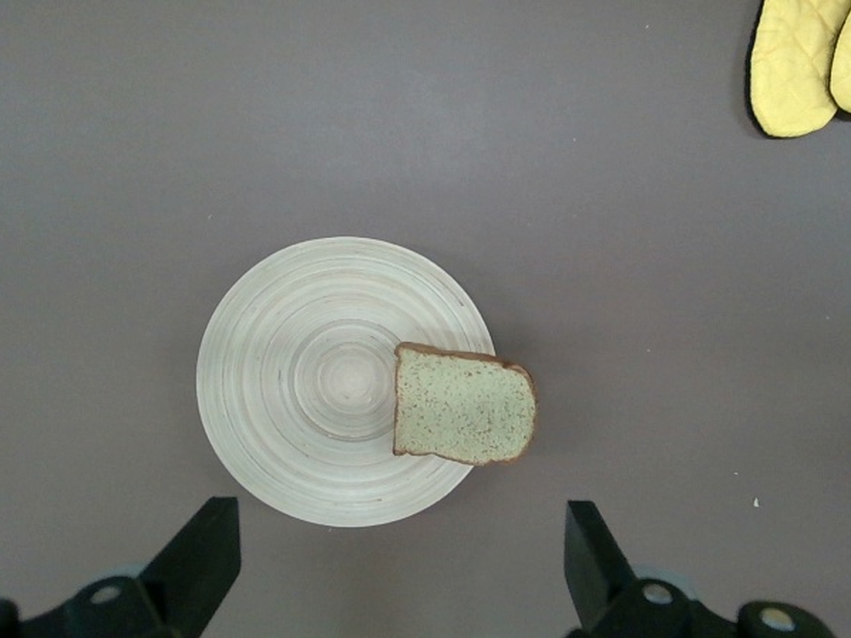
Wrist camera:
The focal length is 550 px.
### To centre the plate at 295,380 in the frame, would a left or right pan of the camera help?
left

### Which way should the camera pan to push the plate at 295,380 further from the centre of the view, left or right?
right

